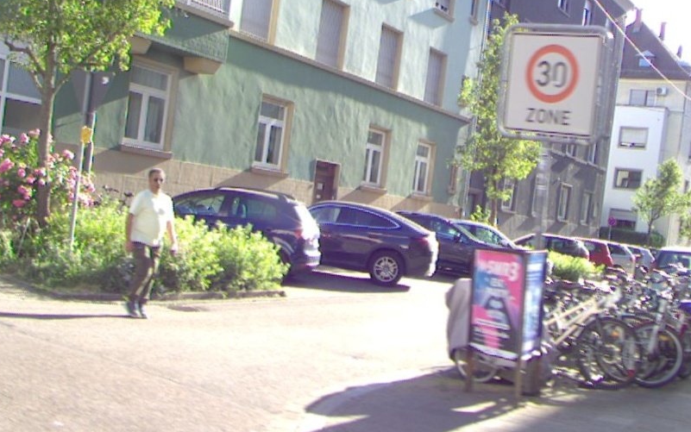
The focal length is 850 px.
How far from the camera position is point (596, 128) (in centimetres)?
705

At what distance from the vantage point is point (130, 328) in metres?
8.91

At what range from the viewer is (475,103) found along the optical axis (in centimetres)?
2979

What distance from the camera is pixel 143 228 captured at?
9.76m

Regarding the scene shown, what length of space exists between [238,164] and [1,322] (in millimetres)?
15037

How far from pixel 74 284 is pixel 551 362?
631 centimetres

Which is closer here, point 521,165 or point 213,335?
point 213,335

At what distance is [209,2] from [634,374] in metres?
14.8

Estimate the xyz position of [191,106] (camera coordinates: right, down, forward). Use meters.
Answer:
(-3.77, -2.60, 21.10)

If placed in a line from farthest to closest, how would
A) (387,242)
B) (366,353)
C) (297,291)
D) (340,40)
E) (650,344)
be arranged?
(340,40) > (387,242) > (297,291) > (366,353) > (650,344)

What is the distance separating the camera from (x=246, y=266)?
1347cm

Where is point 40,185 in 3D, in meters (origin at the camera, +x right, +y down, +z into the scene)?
(-4.82, -0.46, 13.68)

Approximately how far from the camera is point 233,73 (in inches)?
876

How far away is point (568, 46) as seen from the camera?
7.15 metres

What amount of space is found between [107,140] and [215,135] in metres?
3.48

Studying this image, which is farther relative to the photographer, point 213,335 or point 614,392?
point 213,335

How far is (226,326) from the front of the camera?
10.1 meters

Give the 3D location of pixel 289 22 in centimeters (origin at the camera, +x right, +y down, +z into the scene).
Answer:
(-155, -521, 2390)

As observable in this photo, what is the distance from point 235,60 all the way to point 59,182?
907 centimetres

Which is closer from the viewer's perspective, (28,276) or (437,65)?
(28,276)

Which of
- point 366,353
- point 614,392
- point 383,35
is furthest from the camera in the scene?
point 383,35

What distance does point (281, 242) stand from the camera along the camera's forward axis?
1560cm

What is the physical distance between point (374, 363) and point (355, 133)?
19.0 metres
